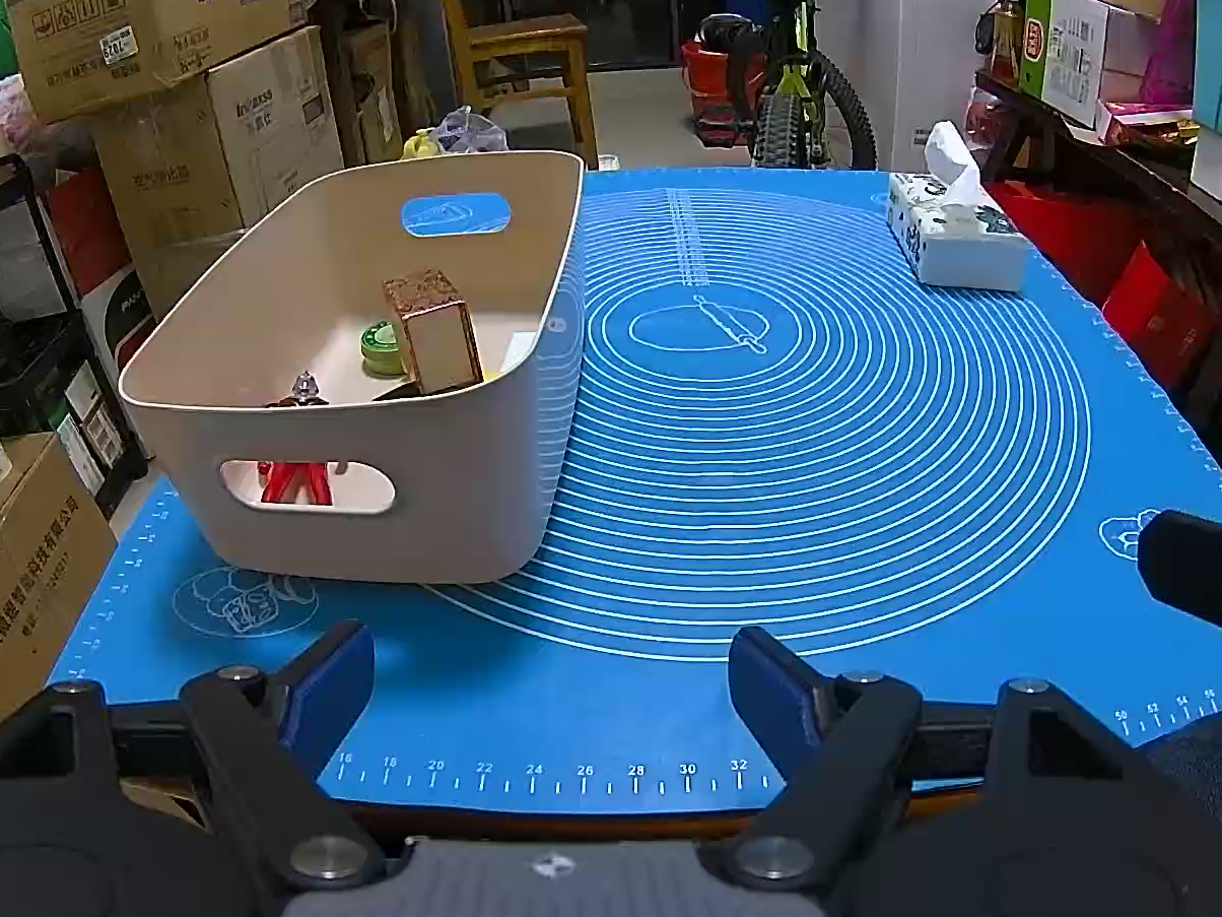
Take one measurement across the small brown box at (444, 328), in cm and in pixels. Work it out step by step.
True span ~ 4.1 cm
Endpoints: (399, 340), (472, 321)
Apparent span = sqrt((472 - 399)**2 + (340 - 321)**2) = 75 px
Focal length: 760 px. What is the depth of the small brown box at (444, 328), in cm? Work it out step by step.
Depth = focal length * true span / apparent span = 760 * 4.1 / 75 = 41.5 cm
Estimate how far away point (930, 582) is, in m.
0.32
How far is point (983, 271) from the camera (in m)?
0.52
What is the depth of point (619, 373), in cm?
48.0
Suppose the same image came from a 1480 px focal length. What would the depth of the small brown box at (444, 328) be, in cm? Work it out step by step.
Depth = focal length * true span / apparent span = 1480 * 4.1 / 75 = 80.9 cm
